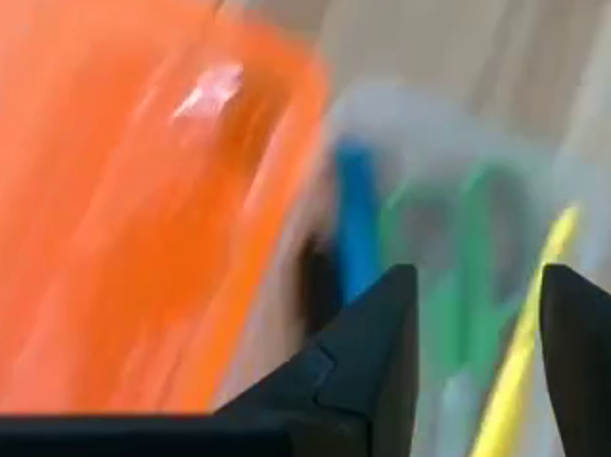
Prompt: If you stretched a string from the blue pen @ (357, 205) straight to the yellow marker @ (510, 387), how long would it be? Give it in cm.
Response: 10.7 centimetres

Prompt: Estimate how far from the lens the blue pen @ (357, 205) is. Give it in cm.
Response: 27.2 centimetres

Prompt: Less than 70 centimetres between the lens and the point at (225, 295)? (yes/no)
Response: yes

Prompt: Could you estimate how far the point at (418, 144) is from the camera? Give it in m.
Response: 0.284 metres

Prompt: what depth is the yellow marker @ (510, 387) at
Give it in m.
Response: 0.271 metres

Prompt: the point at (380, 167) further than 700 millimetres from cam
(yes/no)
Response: no

